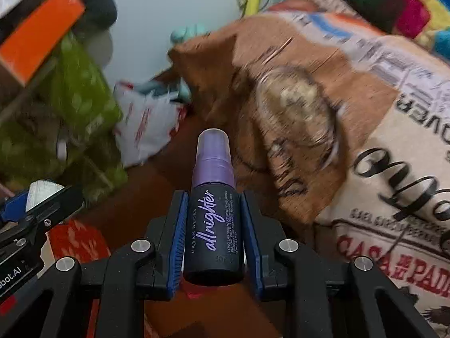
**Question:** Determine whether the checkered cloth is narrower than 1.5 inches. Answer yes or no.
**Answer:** Not found.

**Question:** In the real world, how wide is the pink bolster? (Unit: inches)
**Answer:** Not in the image.

